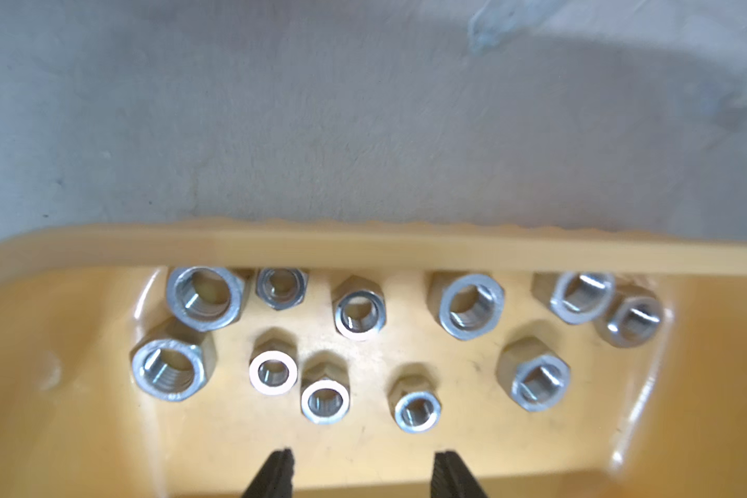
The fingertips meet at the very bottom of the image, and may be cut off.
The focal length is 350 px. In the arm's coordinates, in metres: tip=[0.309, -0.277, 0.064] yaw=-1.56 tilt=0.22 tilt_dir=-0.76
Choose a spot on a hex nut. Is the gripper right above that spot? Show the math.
Hex nut: pixel (207, 290)
Spot straight below the gripper: (351, 376)
Error right in the picture ≈ -0.048 m
Error up in the picture ≈ 0.035 m
Picture right, in the arm's axes = (cos(yaw), sin(yaw)) = (cos(-1.56), sin(-1.56)) = (0.011, -1.000)
Picture up, in the arm's axes = (-sin(yaw), cos(yaw)) = (1.000, 0.011)
Move = error right * picture right + error up * picture up = -0.048 * (0.011, -1.000) + 0.035 * (1.000, 0.011) = (0.034, 0.048) m
Target = tip + move = (0.309, -0.277) + (0.034, 0.048) = (0.343, -0.229) m
Distance to move = sqrt(0.034^2 + 0.048^2) = 0.059 m
Lined up (within 0.02 m)? 0.059 >= 0.02, so no
